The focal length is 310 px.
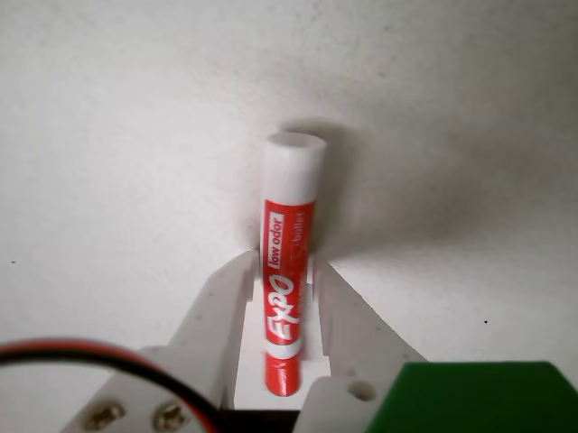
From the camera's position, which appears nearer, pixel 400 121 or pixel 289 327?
pixel 400 121

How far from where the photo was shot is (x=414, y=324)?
0.15 meters

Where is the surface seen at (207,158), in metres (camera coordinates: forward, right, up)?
(0.112, -0.029, 0.022)

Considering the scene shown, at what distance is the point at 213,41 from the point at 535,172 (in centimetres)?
11.6

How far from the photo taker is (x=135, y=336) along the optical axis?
0.518 feet

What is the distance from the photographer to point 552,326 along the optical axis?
5.68 inches

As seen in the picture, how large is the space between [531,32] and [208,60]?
0.10 meters

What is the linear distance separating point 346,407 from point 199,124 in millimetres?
92

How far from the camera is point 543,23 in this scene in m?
0.09

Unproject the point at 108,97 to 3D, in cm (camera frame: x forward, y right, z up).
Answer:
(10.4, -5.9, 4.1)

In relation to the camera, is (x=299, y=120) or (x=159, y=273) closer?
(x=299, y=120)

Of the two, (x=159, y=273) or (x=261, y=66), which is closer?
(x=261, y=66)

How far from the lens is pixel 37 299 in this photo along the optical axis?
15.0cm

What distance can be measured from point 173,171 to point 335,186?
6.0cm

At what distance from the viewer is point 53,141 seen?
0.367ft

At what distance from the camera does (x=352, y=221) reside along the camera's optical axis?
12.1cm

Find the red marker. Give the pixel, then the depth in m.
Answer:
(287, 270), 0.122 m

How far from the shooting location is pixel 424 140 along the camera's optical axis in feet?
0.35
